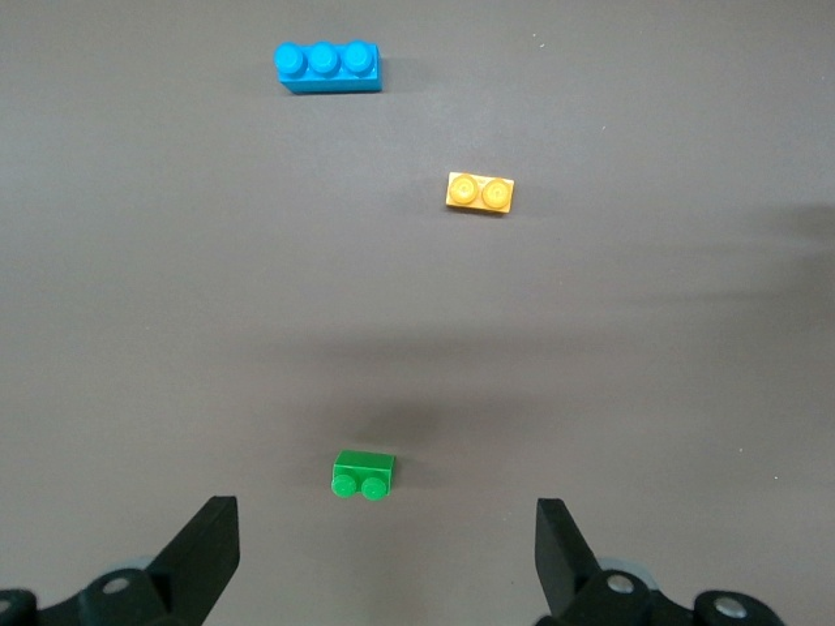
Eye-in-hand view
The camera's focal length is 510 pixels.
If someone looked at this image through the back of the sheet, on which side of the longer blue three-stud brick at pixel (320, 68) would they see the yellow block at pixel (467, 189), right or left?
Left.
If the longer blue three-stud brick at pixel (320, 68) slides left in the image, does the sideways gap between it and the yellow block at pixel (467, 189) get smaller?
No.
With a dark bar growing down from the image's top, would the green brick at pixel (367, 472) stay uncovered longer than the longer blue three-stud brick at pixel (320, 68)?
Yes.
